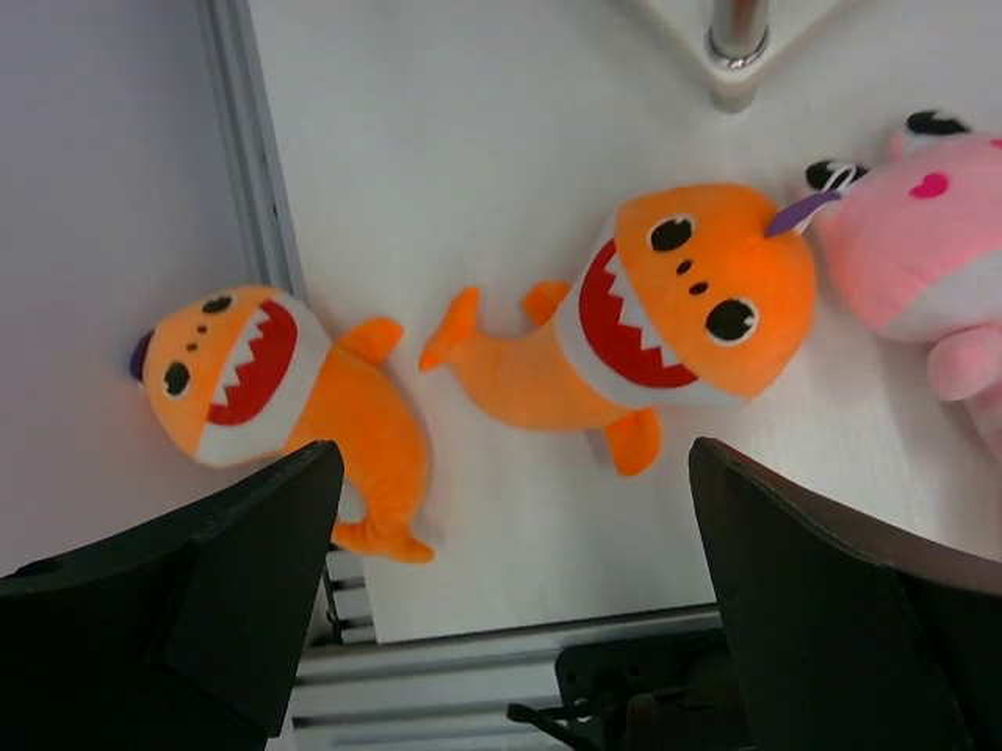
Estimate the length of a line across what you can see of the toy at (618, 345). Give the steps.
True span ≈ 19.0 cm
Edge pixels: (490, 414), (805, 246)
Span in pixels = √((805 − 490)² + (414 − 246)²) = 357 px
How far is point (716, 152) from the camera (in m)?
0.365
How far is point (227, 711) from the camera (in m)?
0.093
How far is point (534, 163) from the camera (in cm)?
39.8
